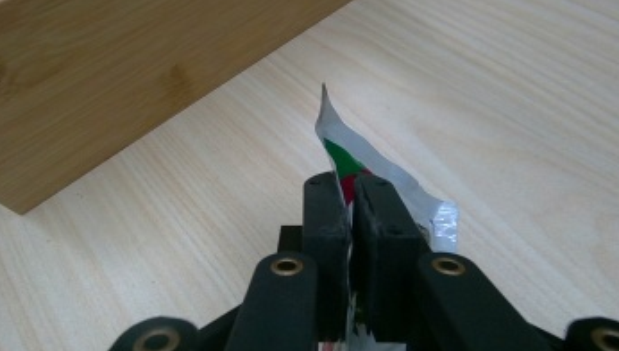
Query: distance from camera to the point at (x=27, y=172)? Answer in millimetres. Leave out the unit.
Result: 150
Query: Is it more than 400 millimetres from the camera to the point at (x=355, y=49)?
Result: no
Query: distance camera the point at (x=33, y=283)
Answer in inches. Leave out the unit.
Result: 5.6
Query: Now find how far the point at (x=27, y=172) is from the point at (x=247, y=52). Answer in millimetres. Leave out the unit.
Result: 107
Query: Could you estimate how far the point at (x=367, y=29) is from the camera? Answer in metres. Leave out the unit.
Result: 0.208
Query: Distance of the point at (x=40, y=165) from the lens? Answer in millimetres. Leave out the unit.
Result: 152
